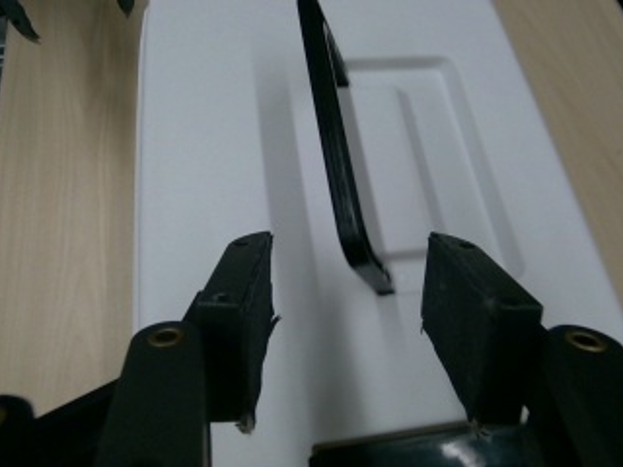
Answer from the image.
What's the z-distance of the surface at (614, 318) from the camera?
Approximately 6.7 inches.
How far does the camera sit from the surface at (0, 37)?
Approximately 44.3 inches.
What's the range from the camera to the surface at (433, 158)?
Approximately 7.5 inches.
What's the distance to the surface at (452, 129) from the camera position?
Approximately 7.9 inches.
Work out how far the surface at (489, 32) is from the camera's viewpoint.
Approximately 8.8 inches.
